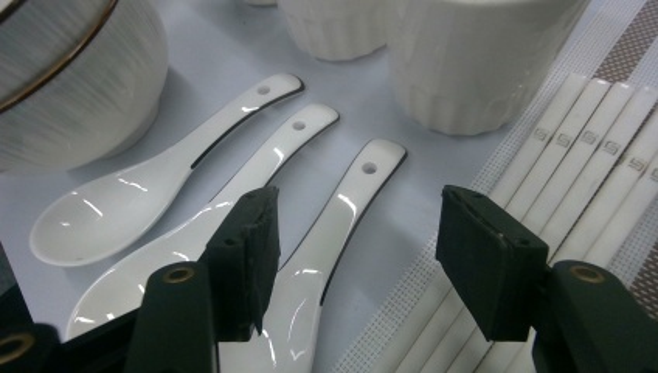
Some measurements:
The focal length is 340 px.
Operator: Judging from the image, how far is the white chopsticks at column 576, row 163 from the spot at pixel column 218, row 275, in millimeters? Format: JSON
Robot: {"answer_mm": 130}
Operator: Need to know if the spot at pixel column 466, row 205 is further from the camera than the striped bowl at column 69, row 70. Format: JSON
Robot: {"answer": false}
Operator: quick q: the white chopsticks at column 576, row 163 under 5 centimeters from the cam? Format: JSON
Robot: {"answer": false}
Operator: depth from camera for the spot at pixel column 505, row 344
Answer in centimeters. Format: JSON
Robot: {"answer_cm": 10.8}
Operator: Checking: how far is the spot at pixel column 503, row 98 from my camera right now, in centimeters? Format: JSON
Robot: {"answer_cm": 11.9}
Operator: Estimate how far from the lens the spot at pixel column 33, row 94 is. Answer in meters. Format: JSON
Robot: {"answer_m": 0.109}
